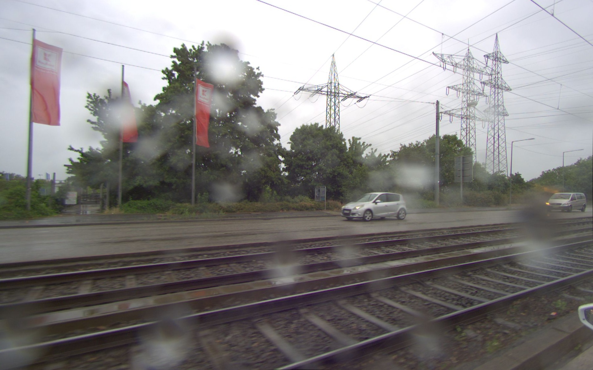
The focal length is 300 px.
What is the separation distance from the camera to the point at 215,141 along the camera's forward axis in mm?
27496

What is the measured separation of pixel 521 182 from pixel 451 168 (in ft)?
145

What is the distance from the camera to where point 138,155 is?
22.8m

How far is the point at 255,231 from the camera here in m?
11.5

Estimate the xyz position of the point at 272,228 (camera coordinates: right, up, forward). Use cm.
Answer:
(-108, -164, 1270)

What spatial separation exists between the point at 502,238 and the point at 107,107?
2692 centimetres

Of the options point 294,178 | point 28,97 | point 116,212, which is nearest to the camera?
point 28,97

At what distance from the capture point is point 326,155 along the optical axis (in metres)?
29.5

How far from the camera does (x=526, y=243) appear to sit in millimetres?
9126

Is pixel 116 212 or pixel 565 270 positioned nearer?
pixel 565 270

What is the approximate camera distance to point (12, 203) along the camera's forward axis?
16015mm

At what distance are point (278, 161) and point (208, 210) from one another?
947 cm

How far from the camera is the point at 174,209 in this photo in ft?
64.2

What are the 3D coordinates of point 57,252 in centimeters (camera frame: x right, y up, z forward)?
(-1633, -423, 2058)

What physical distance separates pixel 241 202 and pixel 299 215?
186 inches

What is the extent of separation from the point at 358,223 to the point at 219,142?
17.3 metres

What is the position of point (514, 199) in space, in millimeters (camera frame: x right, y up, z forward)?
(30720, -1638, 43270)

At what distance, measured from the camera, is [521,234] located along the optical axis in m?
10.9

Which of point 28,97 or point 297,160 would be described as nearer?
point 28,97

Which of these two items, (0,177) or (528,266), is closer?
(528,266)

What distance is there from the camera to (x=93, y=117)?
2175 cm

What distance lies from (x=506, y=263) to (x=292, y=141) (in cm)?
2568

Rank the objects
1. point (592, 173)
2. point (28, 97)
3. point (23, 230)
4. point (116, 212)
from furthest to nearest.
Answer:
point (592, 173)
point (116, 212)
point (28, 97)
point (23, 230)
